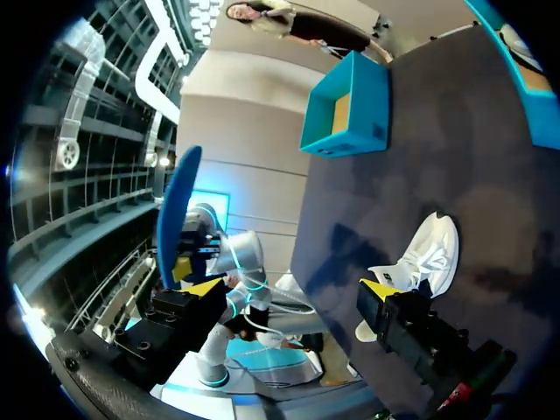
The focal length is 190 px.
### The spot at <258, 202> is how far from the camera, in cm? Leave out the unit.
208.7

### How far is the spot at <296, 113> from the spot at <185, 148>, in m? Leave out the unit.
1.187

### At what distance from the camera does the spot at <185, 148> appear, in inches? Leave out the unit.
62.9

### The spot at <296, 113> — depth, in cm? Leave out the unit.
156.4

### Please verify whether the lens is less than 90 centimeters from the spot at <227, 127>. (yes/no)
No.

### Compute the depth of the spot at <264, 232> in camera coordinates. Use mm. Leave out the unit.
2243

